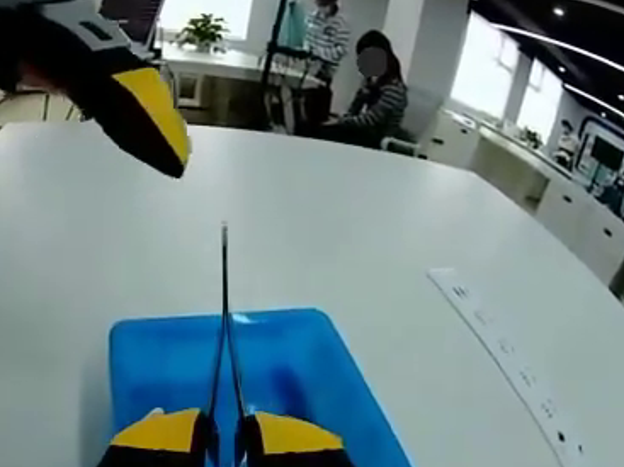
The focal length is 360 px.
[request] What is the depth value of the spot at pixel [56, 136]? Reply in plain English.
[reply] Somewhere near 44.9cm.
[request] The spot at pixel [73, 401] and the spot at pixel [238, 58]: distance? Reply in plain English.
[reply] I get 279.7cm.
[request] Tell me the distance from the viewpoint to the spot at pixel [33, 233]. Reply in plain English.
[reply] That's 25.3cm.
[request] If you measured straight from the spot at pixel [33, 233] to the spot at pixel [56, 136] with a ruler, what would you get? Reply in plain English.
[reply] Somewhere around 29.2cm.
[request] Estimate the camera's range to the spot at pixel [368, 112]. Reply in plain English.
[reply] Its depth is about 194.7cm.
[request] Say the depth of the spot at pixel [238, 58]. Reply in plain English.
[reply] The spot at pixel [238, 58] sits about 250.8cm away.
